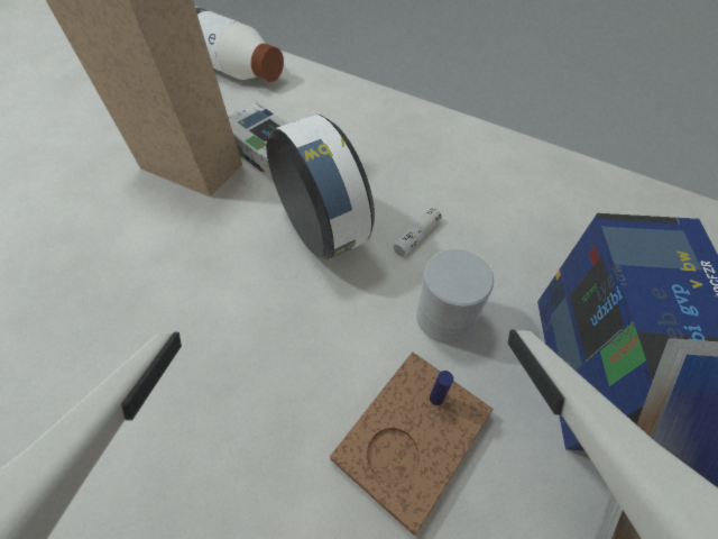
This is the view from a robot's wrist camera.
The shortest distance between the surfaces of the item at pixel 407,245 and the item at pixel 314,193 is 0.02 m.
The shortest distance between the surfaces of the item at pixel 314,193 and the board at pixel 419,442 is 0.07 m.
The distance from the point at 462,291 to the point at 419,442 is 0.08 m.
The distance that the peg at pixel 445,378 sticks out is 0.03 m.
